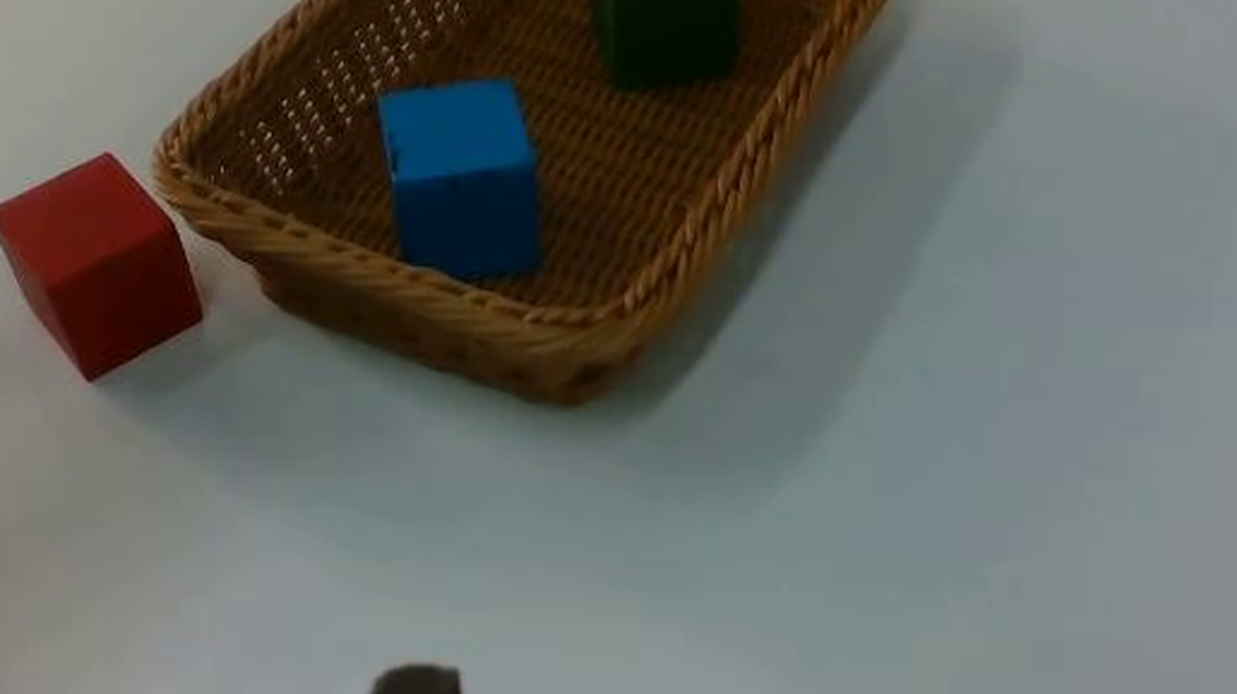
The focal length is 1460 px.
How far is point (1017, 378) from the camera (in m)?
0.50
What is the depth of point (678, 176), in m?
0.56
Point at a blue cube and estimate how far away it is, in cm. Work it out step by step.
Location: (459, 142)
Endpoints: (393, 191), (533, 171)
Span in the image = √((533 - 393)² + (191 - 171)²) = 141 px
Actual span ≈ 4.8 cm
Distance from the camera = focal length · actual span / span in the image = 1460 · 4.8 / 141 = 49.7 cm
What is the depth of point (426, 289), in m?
0.45
